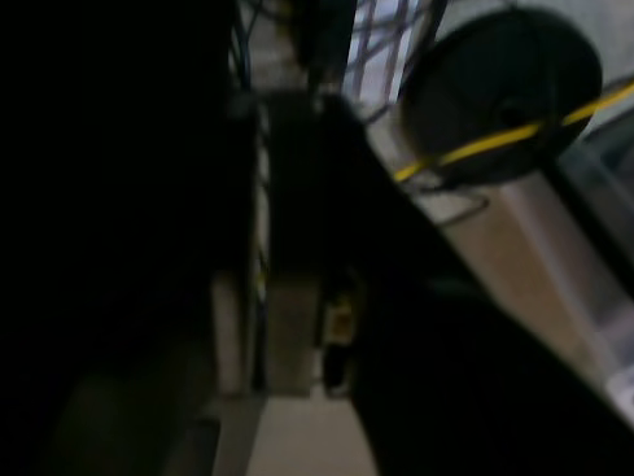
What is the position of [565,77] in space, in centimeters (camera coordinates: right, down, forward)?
(25.4, -16.5, 72.3)

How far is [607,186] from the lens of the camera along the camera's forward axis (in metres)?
0.83

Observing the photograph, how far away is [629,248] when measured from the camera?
2.566ft

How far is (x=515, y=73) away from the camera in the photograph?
70.6cm

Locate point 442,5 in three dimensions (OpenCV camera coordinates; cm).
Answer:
(11.4, -21.2, 63.6)

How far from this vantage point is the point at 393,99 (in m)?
0.69

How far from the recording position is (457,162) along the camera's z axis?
28.28 inches

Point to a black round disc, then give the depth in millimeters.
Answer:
(501,94), 713 millimeters

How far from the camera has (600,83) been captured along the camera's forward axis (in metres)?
0.73

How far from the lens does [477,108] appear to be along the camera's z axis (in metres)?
0.71

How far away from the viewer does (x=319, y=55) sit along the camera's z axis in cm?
62.8
